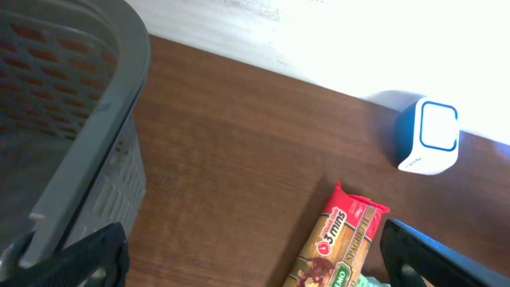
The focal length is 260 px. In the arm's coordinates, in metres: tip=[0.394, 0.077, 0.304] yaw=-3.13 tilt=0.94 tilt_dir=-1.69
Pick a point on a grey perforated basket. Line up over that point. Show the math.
Grey perforated basket: pixel (75, 50)
Where the gripper would land: (217, 266)
Gap right in the picture: about -0.147 m
Gap up in the picture: about 0.164 m
Picture right, in the arm's axes = (cos(yaw), sin(yaw)) = (cos(-3.13), sin(-3.13)) = (-1.000, -0.012)
Picture up, in the arm's axes = (-sin(yaw), cos(yaw)) = (0.012, -1.000)
Move = gap right * picture right + gap up * picture up = -0.147 * (-1.000, -0.012) + 0.164 * (0.012, -1.000) = (0.149, -0.162) m
Target = tip + move = (0.394, 0.077) + (0.149, -0.162) = (0.543, -0.085) m
Length of the move = sqrt(0.149^2 + (-0.162)^2) = 0.220 m
Lined up before moving (within 0.02 m)? 0.220 >= 0.02, so no
